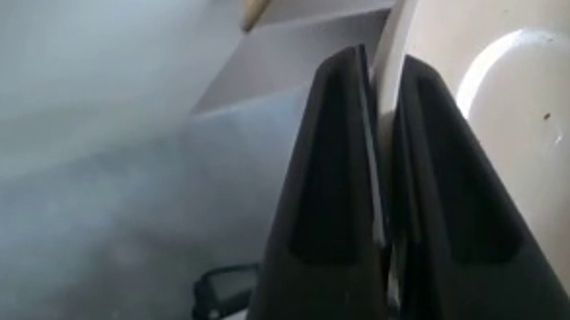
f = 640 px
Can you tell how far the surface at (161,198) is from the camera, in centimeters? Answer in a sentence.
The surface at (161,198) sits 98.8 centimeters from the camera.
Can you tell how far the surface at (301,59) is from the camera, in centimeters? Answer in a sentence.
The surface at (301,59) sits 94.0 centimeters from the camera.
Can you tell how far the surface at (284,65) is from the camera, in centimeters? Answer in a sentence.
The surface at (284,65) sits 92.8 centimeters from the camera.
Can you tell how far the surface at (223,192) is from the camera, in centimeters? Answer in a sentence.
The surface at (223,192) sits 102.2 centimeters from the camera.
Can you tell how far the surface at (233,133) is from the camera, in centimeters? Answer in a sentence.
The surface at (233,133) sits 104.4 centimeters from the camera.
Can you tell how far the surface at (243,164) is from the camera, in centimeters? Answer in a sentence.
The surface at (243,164) sits 104.1 centimeters from the camera.
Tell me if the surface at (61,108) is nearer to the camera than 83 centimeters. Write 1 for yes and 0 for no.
1
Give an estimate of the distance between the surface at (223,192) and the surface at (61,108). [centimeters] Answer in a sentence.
The estimated distance from the surface at (61,108) to the surface at (223,192) is 44.5 centimeters.
